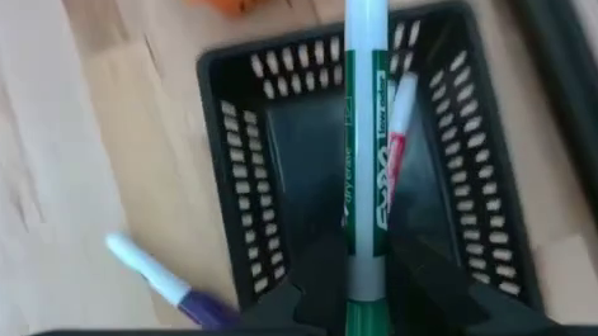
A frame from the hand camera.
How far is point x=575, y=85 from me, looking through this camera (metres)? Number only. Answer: 0.182
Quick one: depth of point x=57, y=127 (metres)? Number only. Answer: 0.228
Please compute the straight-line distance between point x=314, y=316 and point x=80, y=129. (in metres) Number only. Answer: 0.207
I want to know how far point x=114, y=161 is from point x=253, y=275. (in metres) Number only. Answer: 0.105
